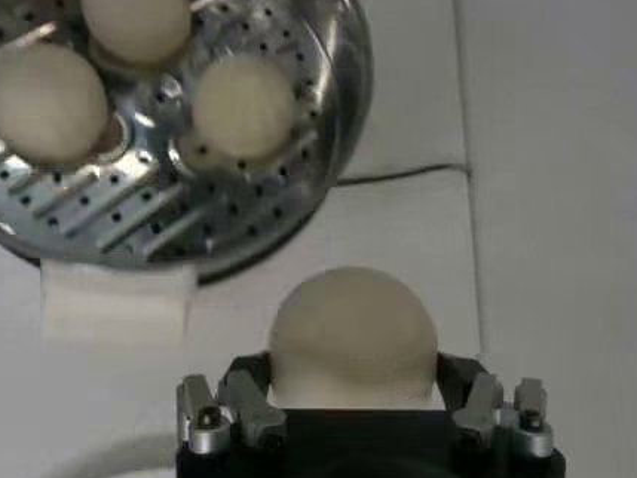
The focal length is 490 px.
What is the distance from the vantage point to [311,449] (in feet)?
0.478

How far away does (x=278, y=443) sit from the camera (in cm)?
14.6

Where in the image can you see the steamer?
(328, 152)

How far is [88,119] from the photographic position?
328mm

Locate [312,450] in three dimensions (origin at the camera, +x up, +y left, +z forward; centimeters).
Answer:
(-6.4, 0.2, 14.5)

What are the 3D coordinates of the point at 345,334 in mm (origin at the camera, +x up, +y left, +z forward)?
(-44, -12, 220)

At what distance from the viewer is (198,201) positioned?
1.183 feet

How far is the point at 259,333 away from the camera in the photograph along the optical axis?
488 millimetres

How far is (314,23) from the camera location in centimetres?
39.5

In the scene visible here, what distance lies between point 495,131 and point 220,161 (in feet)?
1.241

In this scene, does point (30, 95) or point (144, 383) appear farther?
point (144, 383)

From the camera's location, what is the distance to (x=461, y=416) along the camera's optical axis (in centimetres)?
15.5

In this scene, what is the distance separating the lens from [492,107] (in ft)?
1.983

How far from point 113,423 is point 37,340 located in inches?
4.06

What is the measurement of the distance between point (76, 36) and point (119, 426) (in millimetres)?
332

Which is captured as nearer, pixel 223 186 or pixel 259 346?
pixel 223 186

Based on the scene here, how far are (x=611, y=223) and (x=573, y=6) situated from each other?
0.314m

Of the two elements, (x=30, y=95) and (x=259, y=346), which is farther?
(x=259, y=346)
